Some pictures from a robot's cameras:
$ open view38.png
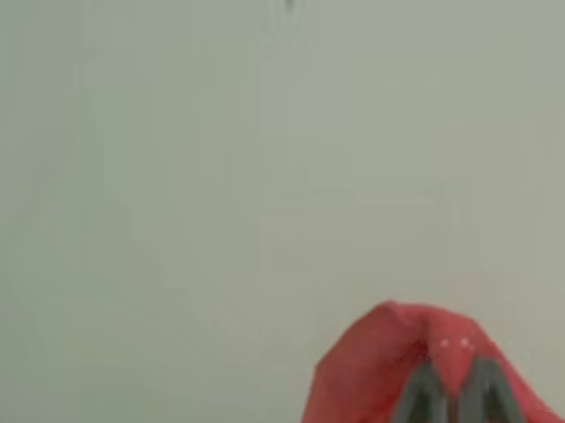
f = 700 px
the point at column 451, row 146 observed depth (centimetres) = 42
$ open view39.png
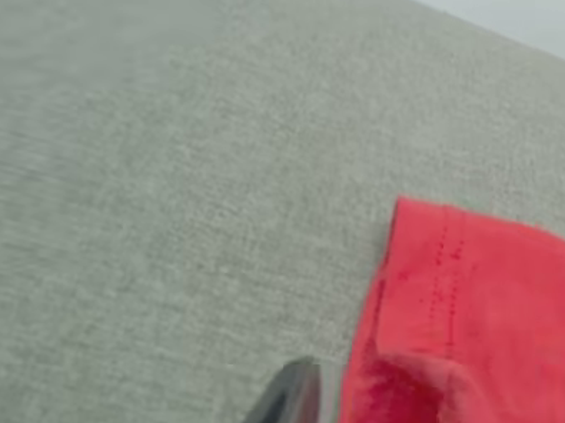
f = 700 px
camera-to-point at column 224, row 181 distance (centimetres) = 20
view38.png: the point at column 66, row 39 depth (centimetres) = 39
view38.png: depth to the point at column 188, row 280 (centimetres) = 42
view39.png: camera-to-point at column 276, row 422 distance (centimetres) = 9
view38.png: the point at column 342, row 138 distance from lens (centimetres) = 41
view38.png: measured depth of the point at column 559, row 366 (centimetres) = 47
